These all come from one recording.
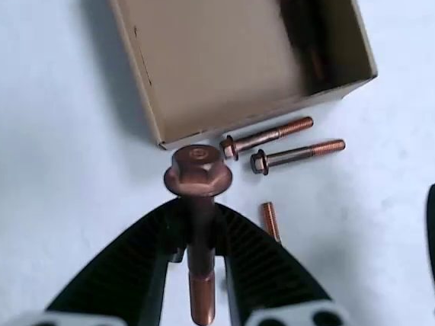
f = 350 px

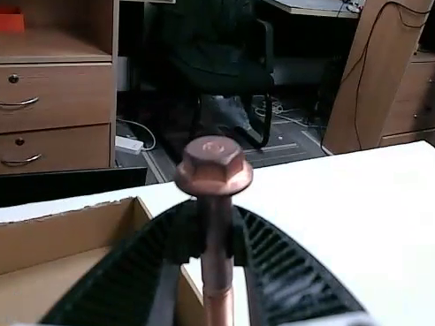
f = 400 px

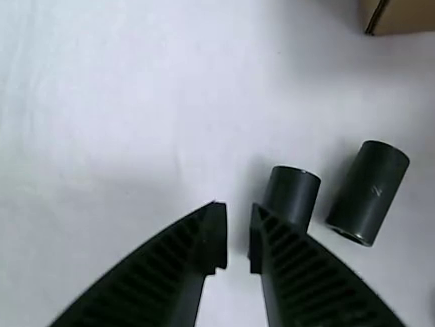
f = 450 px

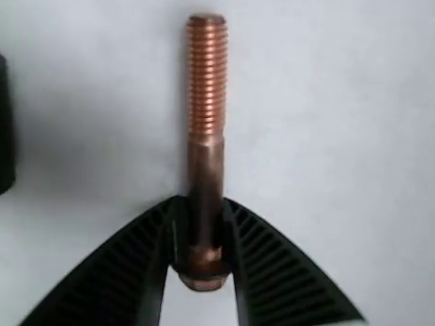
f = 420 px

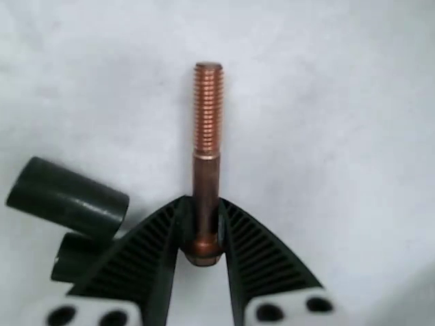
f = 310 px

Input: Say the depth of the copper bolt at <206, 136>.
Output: around 10.6 centimeters
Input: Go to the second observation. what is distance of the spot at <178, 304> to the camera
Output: around 29.4 centimeters
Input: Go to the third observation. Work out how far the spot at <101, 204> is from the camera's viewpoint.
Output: around 16.8 centimeters
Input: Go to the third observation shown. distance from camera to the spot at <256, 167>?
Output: around 16.8 centimeters
